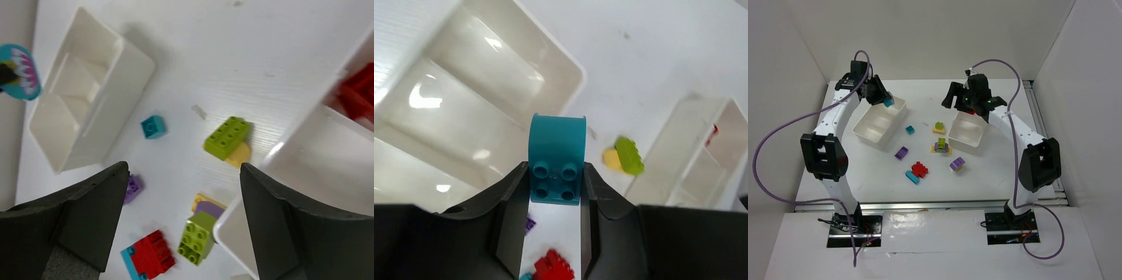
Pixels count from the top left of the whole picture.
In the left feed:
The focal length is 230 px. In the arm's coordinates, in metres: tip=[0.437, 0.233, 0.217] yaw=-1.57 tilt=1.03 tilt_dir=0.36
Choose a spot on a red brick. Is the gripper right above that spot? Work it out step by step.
Red brick: pixel (356, 93)
Where the gripper would land: (260, 159)
Offset right in the image ≈ 0.106 m
Offset up in the image ≈ 0.064 m
Image right, in the arm's axes = (cos(yaw), sin(yaw)) = (cos(-1.57), sin(-1.57)) = (0.001, -1.000)
Image up, in the arm's axes = (-sin(yaw), cos(yaw)) = (1.000, 0.001)
Move = offset right × image right + offset up × image up = 0.106 × (0.001, -1.000) + 0.064 × (1.000, 0.001) = (0.064, -0.106) m
Goal = tip + move = (0.437, 0.233) + (0.064, -0.106) = (0.501, 0.127) m
Distance to move = √(0.064² + (-0.106)²) = 0.124 m
Lined up (within 0.02 m)? 0.124 ≥ 0.02, so no
